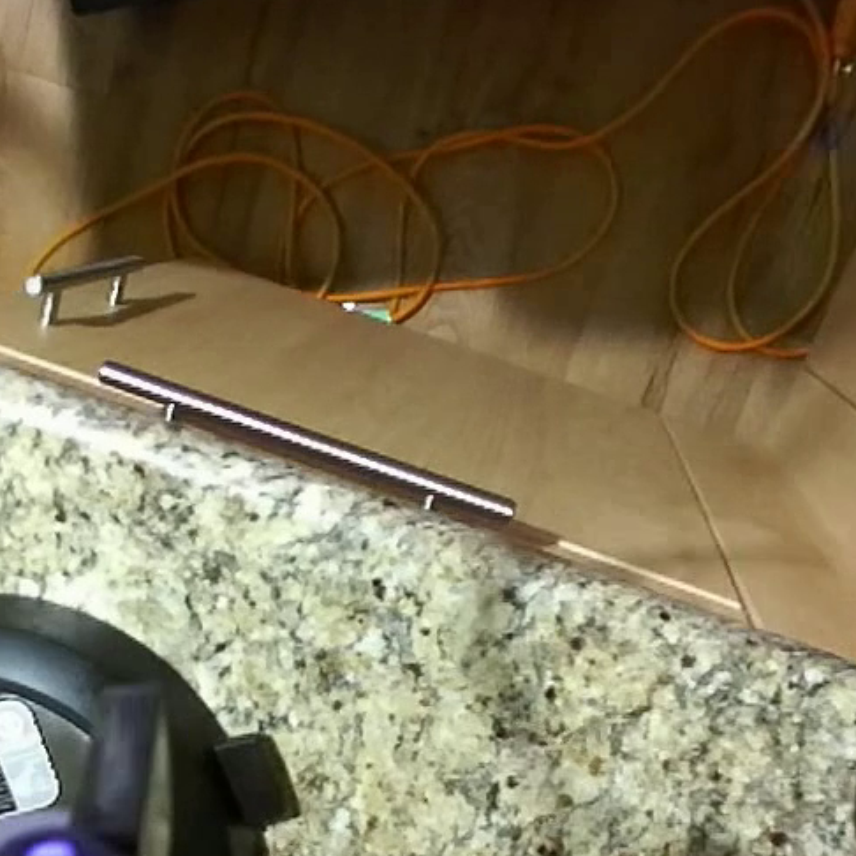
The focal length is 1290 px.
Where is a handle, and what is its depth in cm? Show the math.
Pixel: (339, 450)
Edges: (98, 376), (512, 520)
Span in the image = √((512 - 98)² + (520 - 376)²) = 438 px
Real span ≈ 20.1 cm
Depth = focal length × real span / span in the image = 1290 × 20.1 / 438 = 59.2 cm
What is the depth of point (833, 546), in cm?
85.4
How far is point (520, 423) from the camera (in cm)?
92.8
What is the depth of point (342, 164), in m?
1.292
